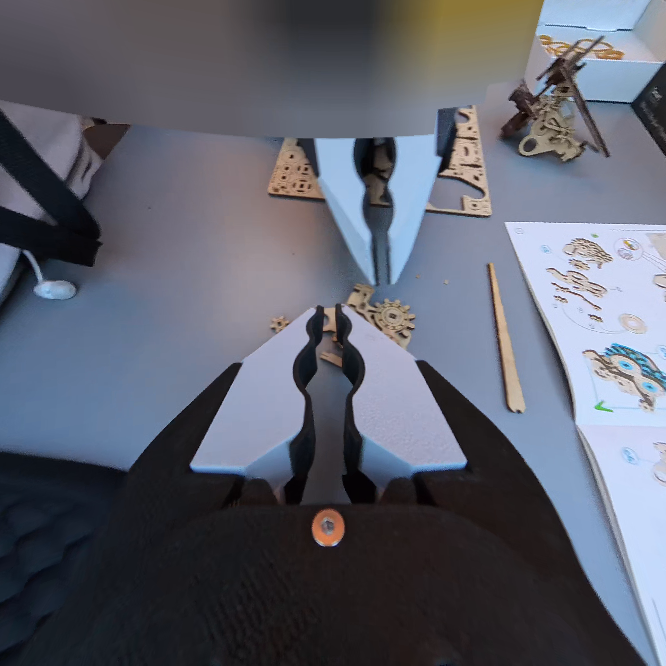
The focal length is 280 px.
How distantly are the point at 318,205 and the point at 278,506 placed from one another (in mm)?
221

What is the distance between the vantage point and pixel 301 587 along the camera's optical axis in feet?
0.142

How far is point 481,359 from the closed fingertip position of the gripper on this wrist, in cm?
9.9

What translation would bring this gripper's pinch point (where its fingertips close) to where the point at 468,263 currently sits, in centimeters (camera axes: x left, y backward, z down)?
(-10.0, -4.9, -3.7)

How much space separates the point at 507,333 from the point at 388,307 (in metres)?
0.077

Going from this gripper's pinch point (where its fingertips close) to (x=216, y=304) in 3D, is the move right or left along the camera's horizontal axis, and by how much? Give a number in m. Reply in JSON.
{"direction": "left", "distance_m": 0.076}

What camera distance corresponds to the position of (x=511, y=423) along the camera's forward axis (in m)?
0.155

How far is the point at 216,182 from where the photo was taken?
0.778 ft

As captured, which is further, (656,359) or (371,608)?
(656,359)

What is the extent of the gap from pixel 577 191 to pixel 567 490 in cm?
23.7

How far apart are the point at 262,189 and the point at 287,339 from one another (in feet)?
0.594

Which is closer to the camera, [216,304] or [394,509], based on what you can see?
[394,509]

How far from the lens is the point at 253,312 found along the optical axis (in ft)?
0.603

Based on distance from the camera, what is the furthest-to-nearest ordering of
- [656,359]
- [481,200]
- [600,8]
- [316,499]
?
[600,8] > [481,200] > [656,359] > [316,499]

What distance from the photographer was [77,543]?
0.115 metres

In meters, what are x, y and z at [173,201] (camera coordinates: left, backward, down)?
(0.129, -0.227, -0.107)

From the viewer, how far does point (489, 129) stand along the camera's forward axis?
274 mm

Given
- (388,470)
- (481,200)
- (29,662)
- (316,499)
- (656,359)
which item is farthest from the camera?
(481,200)

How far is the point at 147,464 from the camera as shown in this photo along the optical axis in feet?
0.212

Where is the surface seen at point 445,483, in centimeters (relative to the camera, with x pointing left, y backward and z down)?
(-2.5, -6.1, 3.3)

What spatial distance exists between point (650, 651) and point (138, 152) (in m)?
0.449

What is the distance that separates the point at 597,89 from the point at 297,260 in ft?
1.193

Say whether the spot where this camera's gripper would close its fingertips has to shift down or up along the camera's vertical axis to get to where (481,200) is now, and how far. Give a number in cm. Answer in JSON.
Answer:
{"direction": "up", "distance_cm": 9.4}

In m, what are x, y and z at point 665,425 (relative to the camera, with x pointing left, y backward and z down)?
(-0.181, -0.152, 0.050)

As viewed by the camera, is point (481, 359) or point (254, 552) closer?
point (254, 552)

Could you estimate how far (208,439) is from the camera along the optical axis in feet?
0.230

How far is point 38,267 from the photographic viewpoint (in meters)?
0.180
